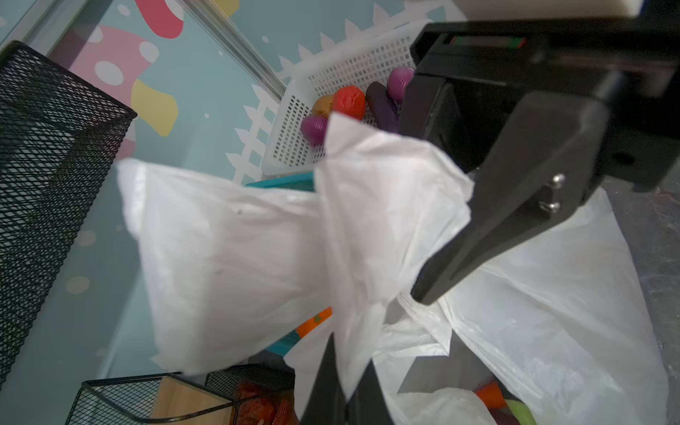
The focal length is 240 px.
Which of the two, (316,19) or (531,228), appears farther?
(316,19)

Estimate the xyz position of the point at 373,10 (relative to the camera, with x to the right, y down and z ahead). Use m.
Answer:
(0.061, -0.340, 0.431)

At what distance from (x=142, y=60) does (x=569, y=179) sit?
56.9 centimetres

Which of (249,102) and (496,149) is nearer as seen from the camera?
(496,149)

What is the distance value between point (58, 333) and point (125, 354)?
0.085m

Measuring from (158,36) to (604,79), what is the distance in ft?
1.933

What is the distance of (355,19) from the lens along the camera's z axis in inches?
17.76

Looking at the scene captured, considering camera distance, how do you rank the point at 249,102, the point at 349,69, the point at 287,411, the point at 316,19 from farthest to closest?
the point at 249,102
the point at 349,69
the point at 316,19
the point at 287,411

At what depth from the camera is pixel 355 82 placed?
0.549 metres

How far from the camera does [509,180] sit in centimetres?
7.2

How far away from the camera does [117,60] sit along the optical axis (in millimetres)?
384

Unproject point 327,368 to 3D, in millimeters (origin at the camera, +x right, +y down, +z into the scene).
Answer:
(-4, 42, 72)

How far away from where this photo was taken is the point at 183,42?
1.508ft

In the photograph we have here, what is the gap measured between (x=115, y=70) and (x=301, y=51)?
327 mm

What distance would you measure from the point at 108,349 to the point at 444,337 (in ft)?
1.563

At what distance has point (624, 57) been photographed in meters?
0.062

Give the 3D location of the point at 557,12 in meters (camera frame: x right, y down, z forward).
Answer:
(0.071, -0.061, 0.077)

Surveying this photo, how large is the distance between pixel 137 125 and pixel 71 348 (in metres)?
0.310

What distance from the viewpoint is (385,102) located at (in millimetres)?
473

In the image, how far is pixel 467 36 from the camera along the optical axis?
0.098 meters

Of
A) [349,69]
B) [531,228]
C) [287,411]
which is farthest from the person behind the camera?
[349,69]

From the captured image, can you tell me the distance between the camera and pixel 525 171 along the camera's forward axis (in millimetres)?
70

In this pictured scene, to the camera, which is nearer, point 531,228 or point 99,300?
point 531,228
